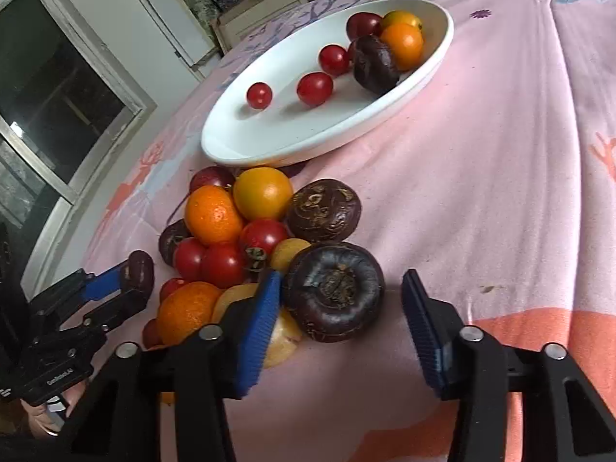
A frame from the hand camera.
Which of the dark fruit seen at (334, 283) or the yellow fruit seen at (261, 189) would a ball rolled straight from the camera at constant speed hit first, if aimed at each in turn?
The dark fruit
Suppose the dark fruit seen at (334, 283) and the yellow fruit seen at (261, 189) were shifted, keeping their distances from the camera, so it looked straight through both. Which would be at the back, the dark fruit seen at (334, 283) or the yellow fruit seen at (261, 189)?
The yellow fruit
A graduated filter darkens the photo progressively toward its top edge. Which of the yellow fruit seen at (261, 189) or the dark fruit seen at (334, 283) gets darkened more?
The yellow fruit
